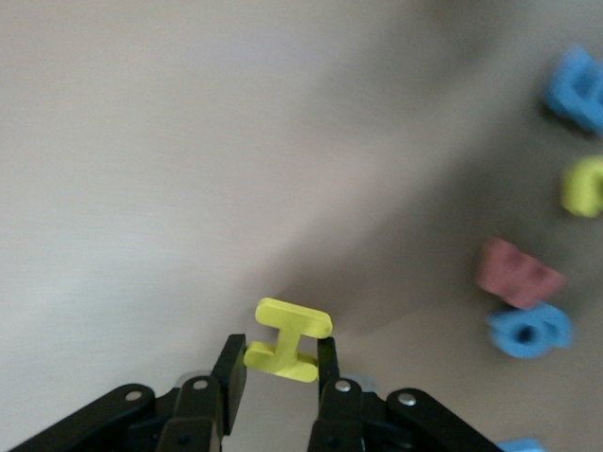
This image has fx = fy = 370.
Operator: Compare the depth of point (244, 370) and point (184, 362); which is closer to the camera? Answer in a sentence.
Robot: Between point (184, 362) and point (244, 370), the nearer to the camera turns out to be point (244, 370).
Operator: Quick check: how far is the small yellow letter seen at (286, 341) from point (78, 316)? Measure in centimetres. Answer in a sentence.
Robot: The distance of the small yellow letter seen at (286, 341) from point (78, 316) is about 10.4 centimeters.
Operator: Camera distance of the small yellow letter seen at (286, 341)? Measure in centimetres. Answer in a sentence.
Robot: The picture puts the small yellow letter seen at (286, 341) at a depth of 15.6 centimeters.
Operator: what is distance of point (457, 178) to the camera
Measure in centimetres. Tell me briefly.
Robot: The camera sees point (457, 178) at a depth of 16.9 centimeters.
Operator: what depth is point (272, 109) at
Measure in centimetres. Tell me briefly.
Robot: The z-distance from the camera to point (272, 109) is 16.4 centimeters.
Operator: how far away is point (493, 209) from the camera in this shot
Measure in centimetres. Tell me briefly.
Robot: The distance from the camera to point (493, 209) is 17.2 centimeters.
